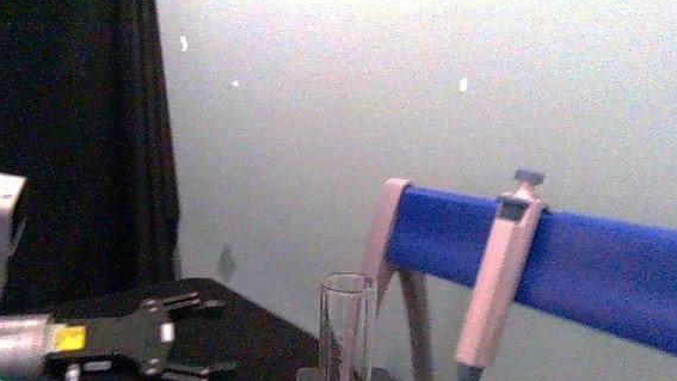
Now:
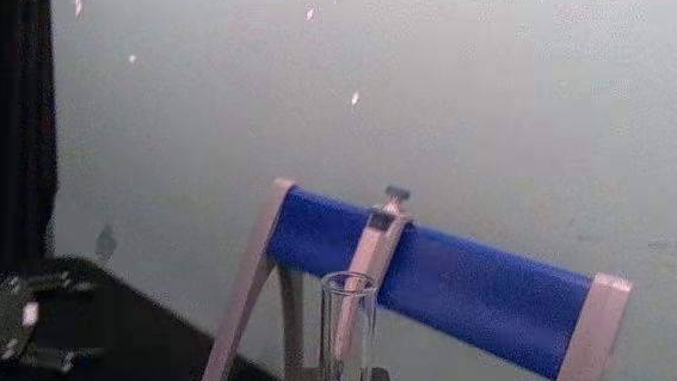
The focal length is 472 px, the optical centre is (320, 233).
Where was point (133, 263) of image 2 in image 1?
[253, 280]
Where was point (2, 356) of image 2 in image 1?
[147, 372]
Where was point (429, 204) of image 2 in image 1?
[561, 189]
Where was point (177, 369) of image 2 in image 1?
out of view
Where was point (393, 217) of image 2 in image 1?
[527, 204]
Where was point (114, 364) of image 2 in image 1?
[245, 378]
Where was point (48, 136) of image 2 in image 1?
[169, 169]
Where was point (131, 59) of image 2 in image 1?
[235, 84]
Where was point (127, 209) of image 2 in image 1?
[243, 229]
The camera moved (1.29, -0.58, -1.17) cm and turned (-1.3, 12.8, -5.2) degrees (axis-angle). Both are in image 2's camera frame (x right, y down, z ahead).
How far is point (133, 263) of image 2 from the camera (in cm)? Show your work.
Match in image 1: (253, 280)
Lens distortion: small
Corrected for the turn = (253, 280) rotated by (1.3, -12.8, 5.2) degrees = (136, 260)
Parallax in x = 136 - 133 = 3 px, too small to triangulate
Depth by eye ~ 80.9 cm
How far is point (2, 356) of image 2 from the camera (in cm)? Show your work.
Match in image 1: (147, 372)
Lens distortion: small
Corrected for the turn = (147, 372) rotated by (1.3, -12.8, 5.2) degrees = (3, 353)
Parallax in y = 353 - 356 = -3 px, too small to triangulate
Depth by eye ~ 35.4 cm
